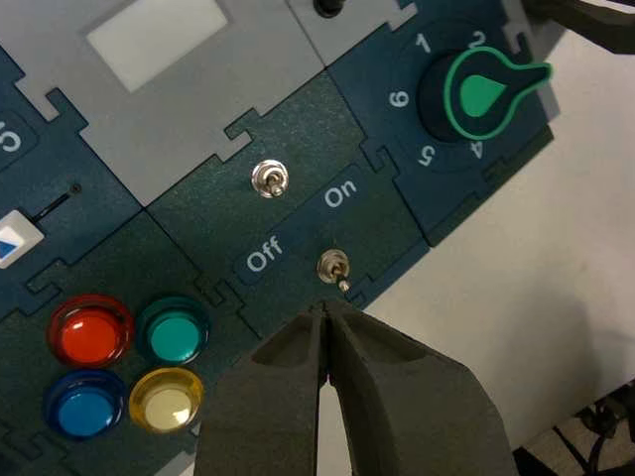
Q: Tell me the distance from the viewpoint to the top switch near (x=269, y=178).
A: Somewhere near 19.1 centimetres.
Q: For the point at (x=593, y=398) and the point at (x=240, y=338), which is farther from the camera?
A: The point at (x=593, y=398) is deeper.
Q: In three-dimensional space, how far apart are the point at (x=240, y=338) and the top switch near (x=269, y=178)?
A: About 7.6 centimetres apart.
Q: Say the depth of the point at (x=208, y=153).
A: The depth is 17.9 centimetres.
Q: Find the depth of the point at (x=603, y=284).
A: I'd estimate 43.1 centimetres.
